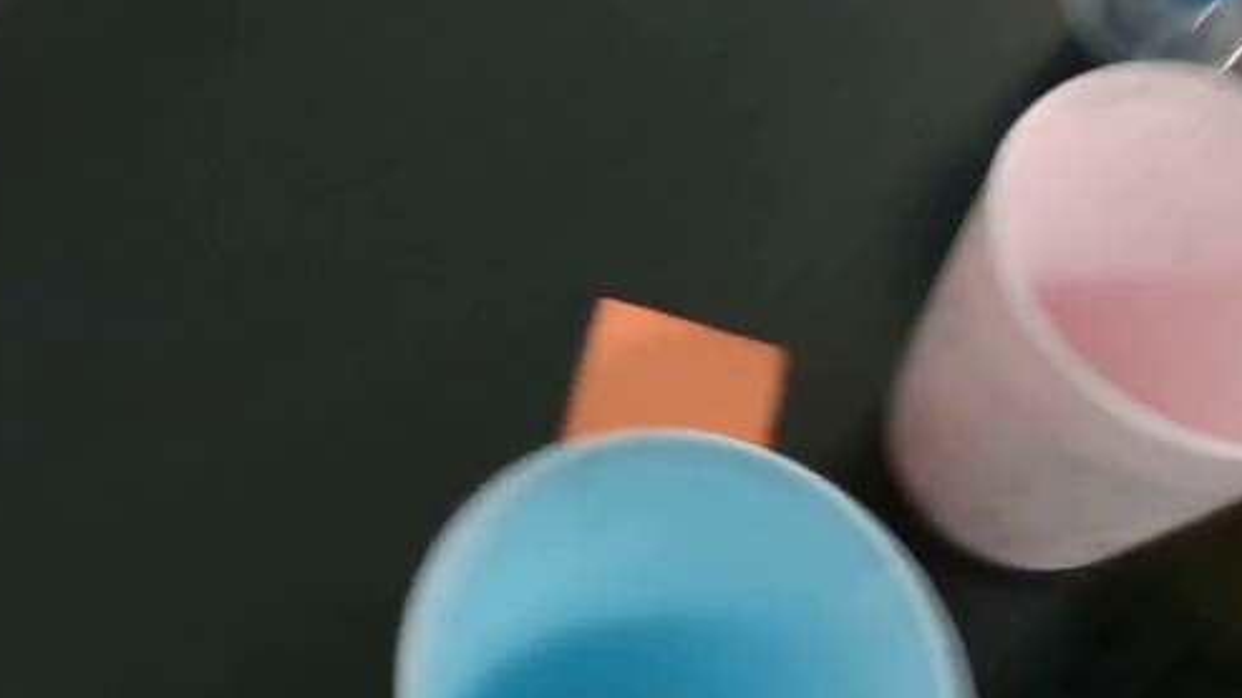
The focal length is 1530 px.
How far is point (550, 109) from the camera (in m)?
0.374
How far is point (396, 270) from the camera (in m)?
0.343
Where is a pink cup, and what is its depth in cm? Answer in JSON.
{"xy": [1182, 308], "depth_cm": 32.9}
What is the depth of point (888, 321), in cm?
36.0
